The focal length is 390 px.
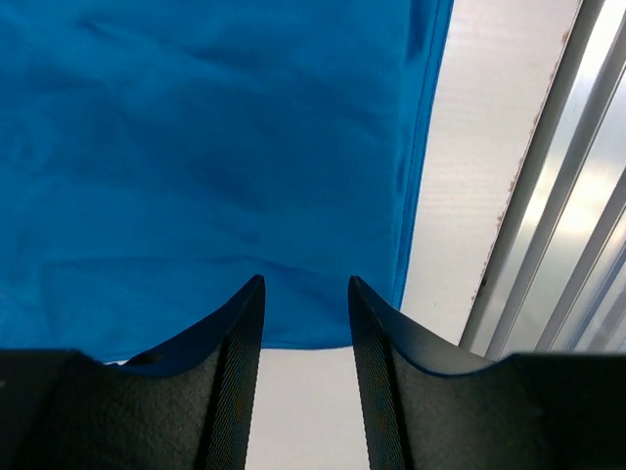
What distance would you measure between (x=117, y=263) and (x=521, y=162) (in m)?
0.21

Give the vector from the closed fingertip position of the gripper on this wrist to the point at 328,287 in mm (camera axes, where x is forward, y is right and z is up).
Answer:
(58, 11, -9)

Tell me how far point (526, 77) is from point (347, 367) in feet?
0.62

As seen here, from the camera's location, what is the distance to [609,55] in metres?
0.15

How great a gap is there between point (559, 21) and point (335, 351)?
200 millimetres

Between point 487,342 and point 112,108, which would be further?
point 487,342

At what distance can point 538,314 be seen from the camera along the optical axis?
22.5cm

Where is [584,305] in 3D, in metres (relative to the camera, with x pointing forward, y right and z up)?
(0.220, 0.156, -0.039)

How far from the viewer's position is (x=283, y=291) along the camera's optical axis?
0.689 feet

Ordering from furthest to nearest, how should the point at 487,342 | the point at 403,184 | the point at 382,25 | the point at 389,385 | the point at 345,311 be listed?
the point at 487,342 → the point at 345,311 → the point at 403,184 → the point at 382,25 → the point at 389,385

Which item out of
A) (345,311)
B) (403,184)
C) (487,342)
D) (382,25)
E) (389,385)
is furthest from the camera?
(487,342)

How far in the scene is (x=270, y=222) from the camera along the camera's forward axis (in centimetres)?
19.1

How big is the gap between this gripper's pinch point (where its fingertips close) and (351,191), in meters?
0.06

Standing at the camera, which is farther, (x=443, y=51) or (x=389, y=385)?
(x=443, y=51)

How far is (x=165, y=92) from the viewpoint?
159 mm

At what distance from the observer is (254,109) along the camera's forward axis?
0.534 ft

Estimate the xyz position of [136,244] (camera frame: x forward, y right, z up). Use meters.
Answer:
(0.196, -0.091, -0.004)

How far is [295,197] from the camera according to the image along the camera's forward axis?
18.4 centimetres

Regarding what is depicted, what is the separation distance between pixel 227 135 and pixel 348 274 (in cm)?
9.2

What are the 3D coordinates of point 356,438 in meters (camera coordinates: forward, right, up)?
(0.293, 0.033, -0.154)

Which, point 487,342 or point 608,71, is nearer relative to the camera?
point 608,71

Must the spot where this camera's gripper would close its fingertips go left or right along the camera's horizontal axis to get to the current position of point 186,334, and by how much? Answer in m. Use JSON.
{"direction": "left", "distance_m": 0.027}

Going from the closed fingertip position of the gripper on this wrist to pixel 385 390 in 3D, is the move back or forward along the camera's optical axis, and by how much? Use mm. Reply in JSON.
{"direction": "back", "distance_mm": 71}

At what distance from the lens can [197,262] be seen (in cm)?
20.2

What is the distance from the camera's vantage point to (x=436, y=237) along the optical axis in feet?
0.65

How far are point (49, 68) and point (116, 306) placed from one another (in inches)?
4.94

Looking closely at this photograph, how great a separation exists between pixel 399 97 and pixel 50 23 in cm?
13.9
